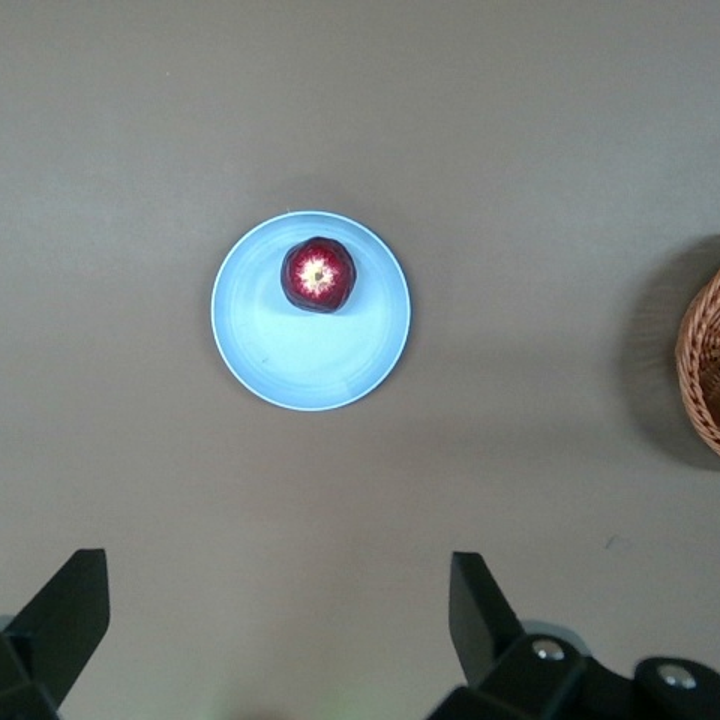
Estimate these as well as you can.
Which one could be packed into the other's tight-fitting case, the apple at <318, 273> or the blue plate at <299, 359>?
A. the blue plate
B. the apple
B
Which is less likely to get stuck when fed through a small hole, the apple at <318, 273> or the blue plate at <299, 359>?
A. the apple
B. the blue plate
A
